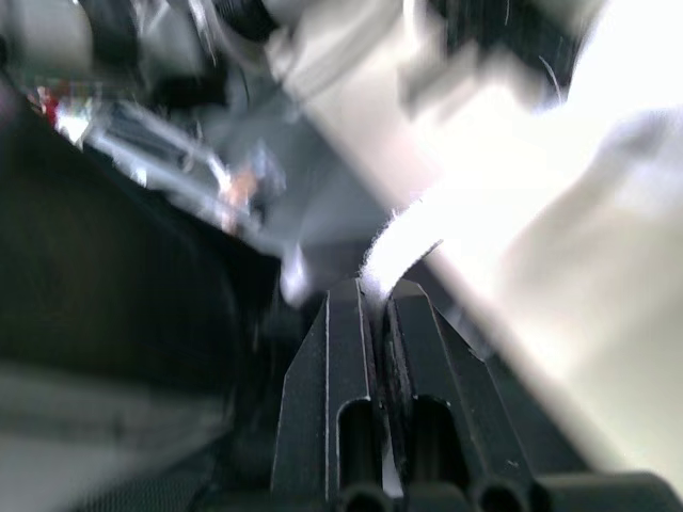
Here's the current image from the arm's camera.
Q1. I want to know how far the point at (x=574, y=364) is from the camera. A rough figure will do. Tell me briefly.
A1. It's roughly 177 mm from the lens.

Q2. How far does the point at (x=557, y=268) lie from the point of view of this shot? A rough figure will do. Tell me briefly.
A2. I'd estimate 195 mm.

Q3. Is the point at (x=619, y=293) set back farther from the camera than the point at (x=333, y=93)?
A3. No

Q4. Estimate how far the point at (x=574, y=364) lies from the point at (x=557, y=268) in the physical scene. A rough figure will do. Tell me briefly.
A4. Somewhere around 45 mm.

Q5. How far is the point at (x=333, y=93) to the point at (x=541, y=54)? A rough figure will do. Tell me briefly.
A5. Straight line: 215 mm.

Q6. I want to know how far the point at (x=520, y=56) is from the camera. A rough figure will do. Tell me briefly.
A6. Close to 192 mm.

